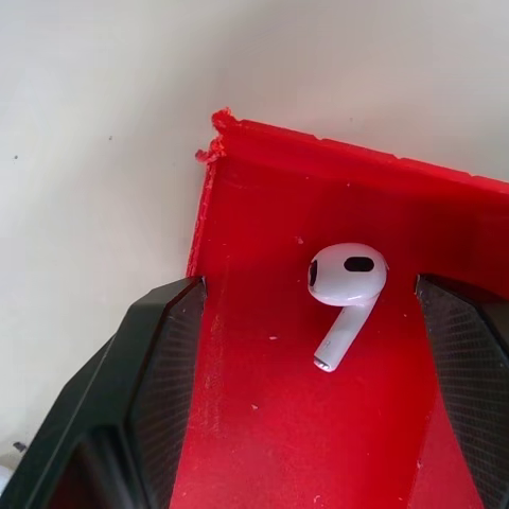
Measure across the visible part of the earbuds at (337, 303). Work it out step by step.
Physical span: about 1.6 cm
Edge pixels: (308, 289), (366, 318)
Span in the image = sqrt((366 - 308)^2 + (318 - 289)^2) = 65 px
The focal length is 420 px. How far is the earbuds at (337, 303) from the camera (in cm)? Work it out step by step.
Depth = focal length * physical span / span in the image = 420 * 1.6 / 65 = 10.3 cm
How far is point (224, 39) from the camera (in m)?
0.102
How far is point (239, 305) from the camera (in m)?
0.109
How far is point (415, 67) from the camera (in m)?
0.105
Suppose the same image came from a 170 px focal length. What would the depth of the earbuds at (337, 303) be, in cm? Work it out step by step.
Depth = focal length * physical span / span in the image = 170 * 1.6 / 65 = 4.2 cm
